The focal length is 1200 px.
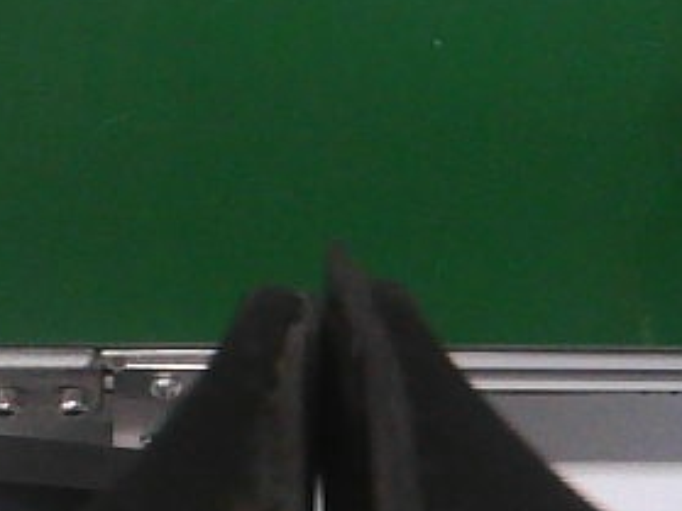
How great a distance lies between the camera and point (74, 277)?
0.955 ft

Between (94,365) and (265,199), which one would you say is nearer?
(94,365)

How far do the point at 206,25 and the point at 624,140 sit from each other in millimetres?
121

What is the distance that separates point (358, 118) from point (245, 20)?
0.045m

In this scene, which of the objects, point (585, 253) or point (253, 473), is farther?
point (585, 253)

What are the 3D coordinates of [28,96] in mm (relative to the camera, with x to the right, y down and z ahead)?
(-83, -42, 316)

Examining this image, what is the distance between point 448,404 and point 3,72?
0.846 feet

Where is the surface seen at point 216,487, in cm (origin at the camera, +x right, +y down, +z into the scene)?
(-0.8, 1.4, 7.8)

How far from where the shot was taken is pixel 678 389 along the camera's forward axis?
0.311 metres

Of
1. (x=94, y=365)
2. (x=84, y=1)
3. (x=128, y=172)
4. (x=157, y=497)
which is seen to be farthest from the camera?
(x=84, y=1)

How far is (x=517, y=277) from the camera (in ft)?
1.005

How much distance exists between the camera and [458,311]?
29.9 cm

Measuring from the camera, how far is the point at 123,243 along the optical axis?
0.297 metres

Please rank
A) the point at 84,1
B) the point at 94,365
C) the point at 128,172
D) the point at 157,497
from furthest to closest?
the point at 84,1
the point at 128,172
the point at 94,365
the point at 157,497

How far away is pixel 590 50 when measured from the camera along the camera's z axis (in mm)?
348

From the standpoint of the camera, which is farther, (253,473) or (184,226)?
(184,226)

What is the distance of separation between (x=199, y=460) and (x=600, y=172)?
260 mm

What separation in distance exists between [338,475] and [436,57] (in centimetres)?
24.6

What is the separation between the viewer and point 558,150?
328mm

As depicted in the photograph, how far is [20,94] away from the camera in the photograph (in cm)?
31.7

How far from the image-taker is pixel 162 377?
286mm

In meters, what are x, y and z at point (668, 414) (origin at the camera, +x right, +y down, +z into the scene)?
(0.093, 0.044, 0.356)
